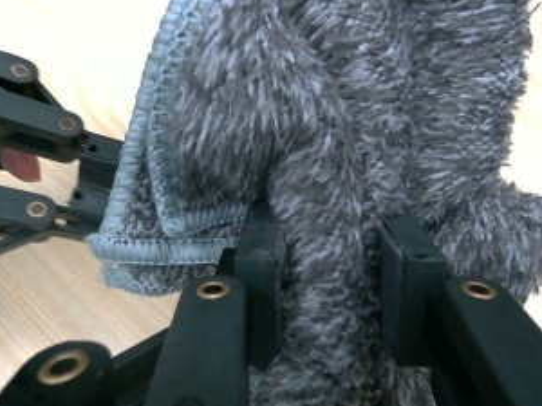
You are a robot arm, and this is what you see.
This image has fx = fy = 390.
what is distance between the bunched grey fuzzy cloth at (342, 94) and the spot at pixel (291, 275)
I need it in inches.
1.7

what is distance between the spot at pixel (270, 369) and the spot at pixel (111, 134)
I need it in inches.
8.7

what is distance between the spot at pixel (0, 105) and the spot at pixel (33, 110)
I need it in inches.
0.3

what is distance between the spot at pixel (510, 65) and the spot at pixel (456, 228)
I need it in inches.
1.6

Determine whether the bunched grey fuzzy cloth at (342, 94) is located at a distance greater than 7 inches from the camera.
No.

